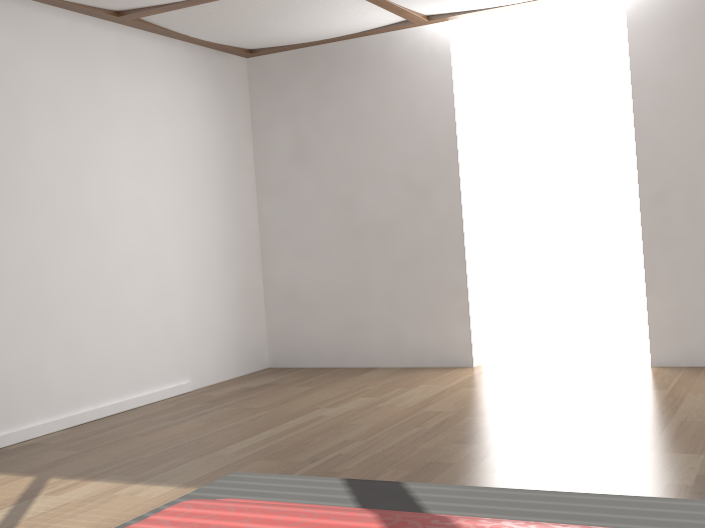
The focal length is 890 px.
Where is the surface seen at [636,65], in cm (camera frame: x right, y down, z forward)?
(181, -127, 563)

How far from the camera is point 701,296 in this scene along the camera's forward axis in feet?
18.2

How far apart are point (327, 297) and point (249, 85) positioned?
178 centimetres

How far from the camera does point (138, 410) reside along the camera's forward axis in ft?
18.1

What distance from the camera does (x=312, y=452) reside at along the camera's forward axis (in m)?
4.06

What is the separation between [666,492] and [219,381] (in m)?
3.94

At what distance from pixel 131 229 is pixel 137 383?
974 mm

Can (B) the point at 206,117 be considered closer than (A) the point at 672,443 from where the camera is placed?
No

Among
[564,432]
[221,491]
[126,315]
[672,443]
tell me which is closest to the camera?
[221,491]

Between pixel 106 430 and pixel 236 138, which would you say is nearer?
pixel 106 430

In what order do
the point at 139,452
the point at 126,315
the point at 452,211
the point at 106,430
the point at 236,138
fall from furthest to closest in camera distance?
the point at 236,138, the point at 452,211, the point at 126,315, the point at 106,430, the point at 139,452

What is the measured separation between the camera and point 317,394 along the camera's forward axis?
561 cm

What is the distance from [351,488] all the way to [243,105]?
5006mm

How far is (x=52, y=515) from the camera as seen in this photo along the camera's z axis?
337cm

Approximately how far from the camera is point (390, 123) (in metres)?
6.44

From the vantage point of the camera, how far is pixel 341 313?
671 cm

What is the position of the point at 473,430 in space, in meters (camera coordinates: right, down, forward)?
(0.58, 0.80, 4.26)

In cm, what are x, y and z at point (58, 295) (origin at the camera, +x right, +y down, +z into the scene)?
(-168, 18, 512)

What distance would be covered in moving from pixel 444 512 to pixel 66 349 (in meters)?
3.62

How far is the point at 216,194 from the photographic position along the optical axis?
21.4 feet

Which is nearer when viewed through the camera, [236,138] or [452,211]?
[452,211]

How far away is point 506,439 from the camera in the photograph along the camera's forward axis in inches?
158

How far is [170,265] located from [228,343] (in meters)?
0.84
